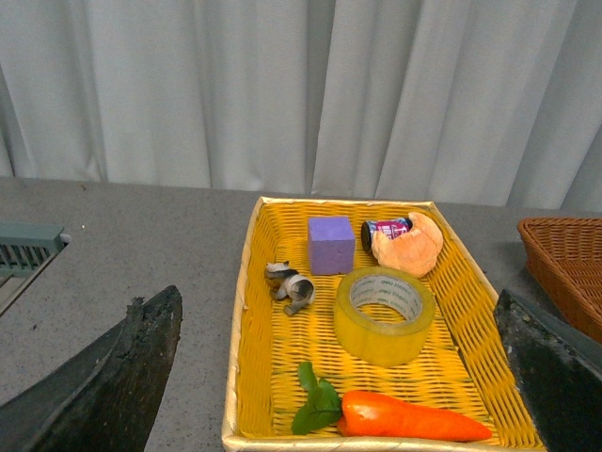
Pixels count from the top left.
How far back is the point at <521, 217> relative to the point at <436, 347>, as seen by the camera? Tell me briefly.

Looks like 28.1 centimetres.

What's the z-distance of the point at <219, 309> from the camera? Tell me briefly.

Close to 47.0 centimetres.

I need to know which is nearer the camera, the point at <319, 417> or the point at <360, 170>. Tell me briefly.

The point at <319, 417>, it seems.

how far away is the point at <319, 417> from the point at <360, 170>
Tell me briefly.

Best guess: 49.3 centimetres.

